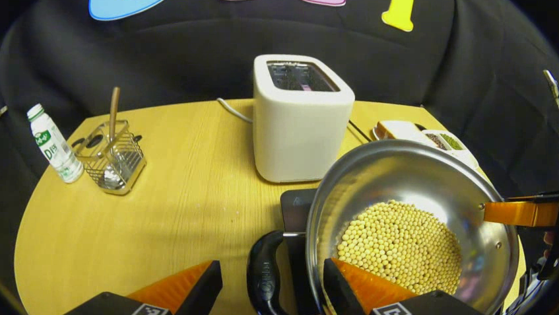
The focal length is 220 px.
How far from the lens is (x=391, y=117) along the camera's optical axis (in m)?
0.532

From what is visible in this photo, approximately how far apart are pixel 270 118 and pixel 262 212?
15.1 centimetres

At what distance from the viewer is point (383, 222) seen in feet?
0.692

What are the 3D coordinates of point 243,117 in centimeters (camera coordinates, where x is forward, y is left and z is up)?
(47.7, 8.2, 10.7)

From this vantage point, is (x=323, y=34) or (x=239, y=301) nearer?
(x=239, y=301)

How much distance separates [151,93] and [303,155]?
57.1cm

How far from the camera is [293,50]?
1.837 ft

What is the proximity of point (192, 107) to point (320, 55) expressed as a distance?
16.62 inches

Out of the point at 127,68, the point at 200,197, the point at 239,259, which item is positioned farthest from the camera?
the point at 127,68

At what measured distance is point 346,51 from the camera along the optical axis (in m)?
0.578

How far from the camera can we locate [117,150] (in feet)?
0.915

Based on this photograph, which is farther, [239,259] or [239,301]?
[239,259]

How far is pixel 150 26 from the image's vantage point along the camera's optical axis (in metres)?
0.402

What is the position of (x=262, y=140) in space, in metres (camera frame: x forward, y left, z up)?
(0.285, 0.023, 0.027)

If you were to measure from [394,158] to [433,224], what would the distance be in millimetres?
115

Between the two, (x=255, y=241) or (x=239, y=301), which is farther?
(x=255, y=241)

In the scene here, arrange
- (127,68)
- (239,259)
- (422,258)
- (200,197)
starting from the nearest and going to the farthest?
(422,258) < (239,259) < (200,197) < (127,68)

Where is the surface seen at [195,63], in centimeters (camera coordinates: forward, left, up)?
(53.4, 24.5, 32.0)

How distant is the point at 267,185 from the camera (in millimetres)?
335

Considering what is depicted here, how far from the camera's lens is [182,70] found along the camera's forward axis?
21.30 inches

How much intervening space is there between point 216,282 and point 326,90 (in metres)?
0.282

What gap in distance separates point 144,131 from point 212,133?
181 mm

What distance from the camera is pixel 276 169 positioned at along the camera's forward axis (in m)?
0.307
